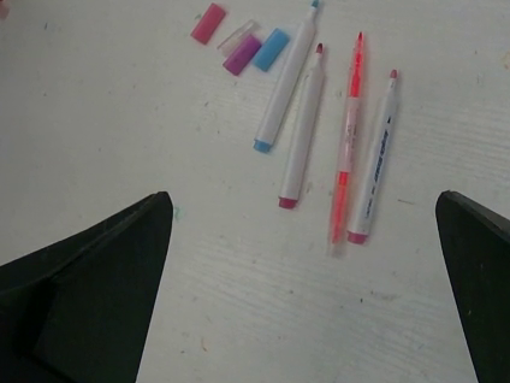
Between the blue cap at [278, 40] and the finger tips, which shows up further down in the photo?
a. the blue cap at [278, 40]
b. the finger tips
b
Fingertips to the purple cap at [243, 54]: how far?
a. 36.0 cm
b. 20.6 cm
b
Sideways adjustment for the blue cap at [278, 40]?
2.0 cm left
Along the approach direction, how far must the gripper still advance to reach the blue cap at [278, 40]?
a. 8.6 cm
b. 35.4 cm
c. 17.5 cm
c
